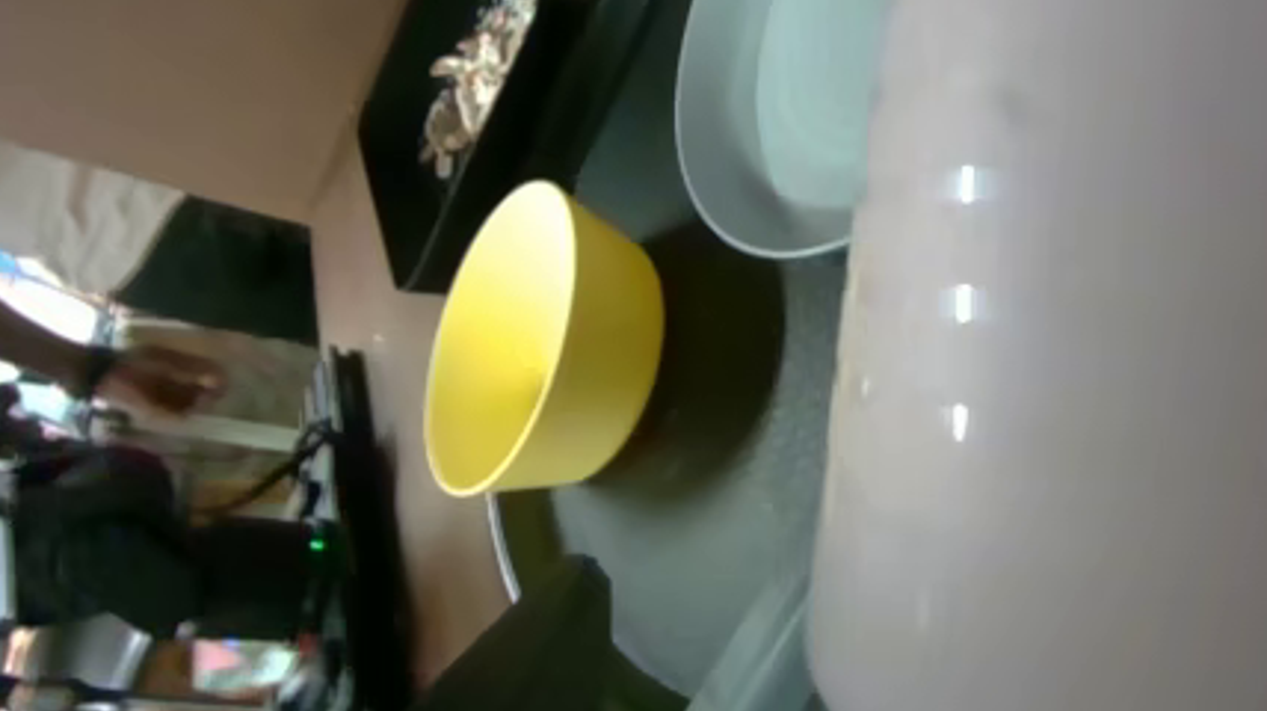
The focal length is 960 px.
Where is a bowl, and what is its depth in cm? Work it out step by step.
Pixel: (584, 268)
Edge pixels: (500, 490), (592, 215)
Size in the image = sqrt((592 - 500)**2 + (490 - 215)**2) = 290 px
Physical size ~ 10.0 cm
Depth = focal length * physical size / size in the image = 960 * 10.0 / 290 = 33.1 cm
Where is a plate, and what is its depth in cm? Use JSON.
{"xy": [782, 45], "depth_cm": 34.7}
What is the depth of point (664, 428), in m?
0.34
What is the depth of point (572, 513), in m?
0.38
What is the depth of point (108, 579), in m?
0.44
